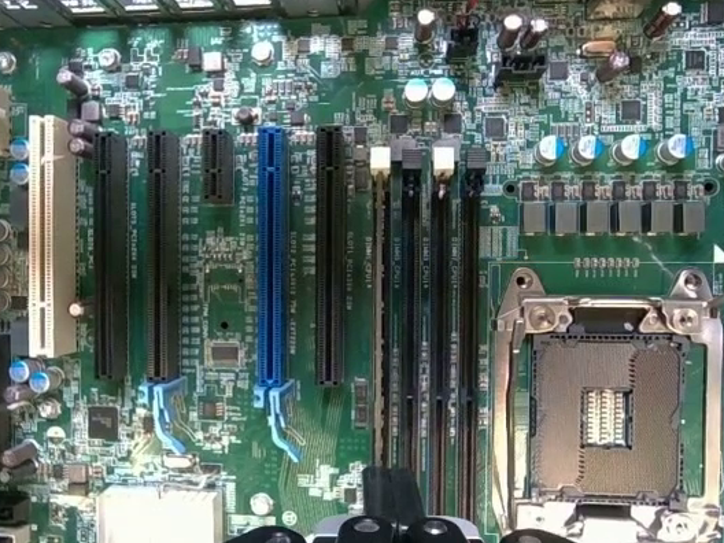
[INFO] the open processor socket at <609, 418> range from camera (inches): 7.4
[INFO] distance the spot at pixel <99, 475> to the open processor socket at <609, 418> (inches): 7.4
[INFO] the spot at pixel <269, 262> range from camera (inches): 7.5
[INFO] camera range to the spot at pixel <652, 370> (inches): 7.3
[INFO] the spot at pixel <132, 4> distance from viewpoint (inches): 7.5
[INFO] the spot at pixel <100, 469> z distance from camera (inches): 7.9
